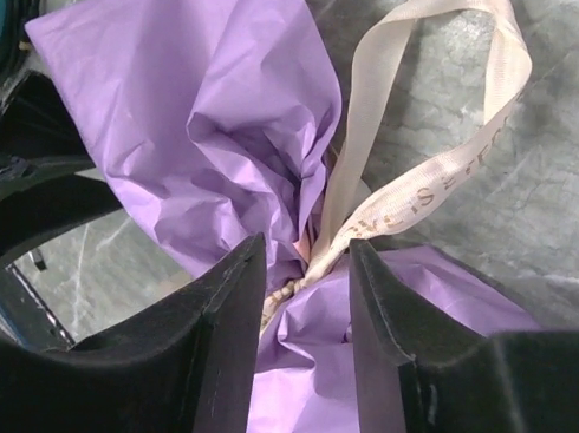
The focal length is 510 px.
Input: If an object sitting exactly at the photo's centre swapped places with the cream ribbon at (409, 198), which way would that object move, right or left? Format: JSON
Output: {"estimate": "right"}
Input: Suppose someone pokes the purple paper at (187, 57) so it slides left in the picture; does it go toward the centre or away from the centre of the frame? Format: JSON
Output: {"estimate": "away from the centre"}
